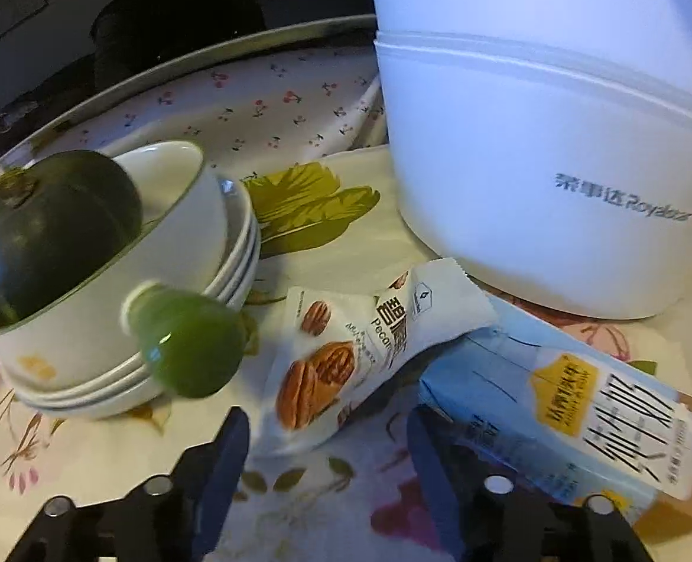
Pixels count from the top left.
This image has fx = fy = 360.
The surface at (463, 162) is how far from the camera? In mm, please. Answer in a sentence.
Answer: The camera is separated from the surface at (463, 162) by 137 mm.
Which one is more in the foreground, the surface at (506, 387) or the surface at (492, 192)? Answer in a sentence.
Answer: Weighing the surface at (506, 387) against the surface at (492, 192) for camera distance, the nearer is the surface at (506, 387).
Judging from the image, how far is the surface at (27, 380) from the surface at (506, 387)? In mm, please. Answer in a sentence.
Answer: Going straight from the surface at (27, 380) to the surface at (506, 387) covers 184 mm.
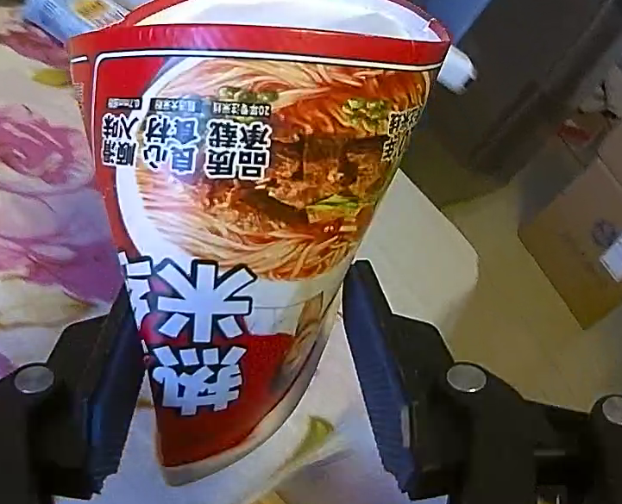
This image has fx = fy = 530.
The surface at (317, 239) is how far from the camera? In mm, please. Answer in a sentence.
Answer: The camera is separated from the surface at (317, 239) by 83 mm.
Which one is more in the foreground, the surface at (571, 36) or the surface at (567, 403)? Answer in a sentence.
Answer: Weighing the surface at (571, 36) against the surface at (567, 403) for camera distance, the nearer is the surface at (571, 36).
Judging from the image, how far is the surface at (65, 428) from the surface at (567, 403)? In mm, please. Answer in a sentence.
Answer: Going straight from the surface at (65, 428) to the surface at (567, 403) covers 1122 mm.
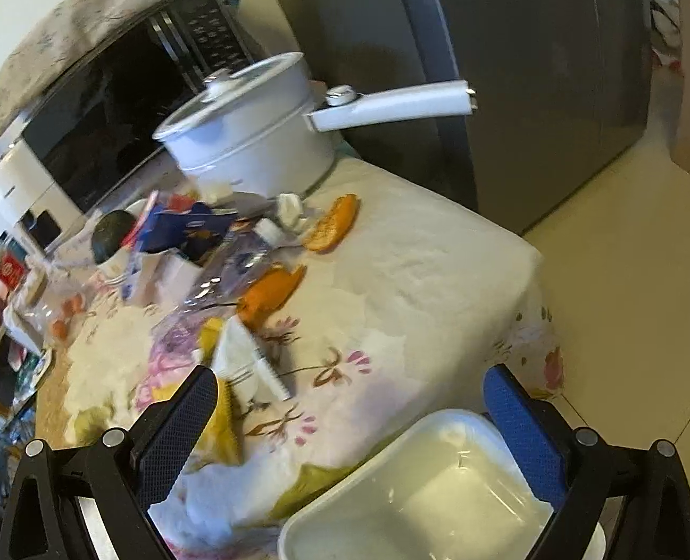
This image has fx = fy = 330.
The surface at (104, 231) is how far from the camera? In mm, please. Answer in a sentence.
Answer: The camera is separated from the surface at (104, 231) by 432 mm.
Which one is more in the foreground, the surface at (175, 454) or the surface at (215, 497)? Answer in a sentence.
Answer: Weighing the surface at (175, 454) against the surface at (215, 497) for camera distance, the nearer is the surface at (175, 454).
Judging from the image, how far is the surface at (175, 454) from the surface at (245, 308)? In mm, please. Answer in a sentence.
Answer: Going straight from the surface at (175, 454) to the surface at (245, 308) covers 239 mm.
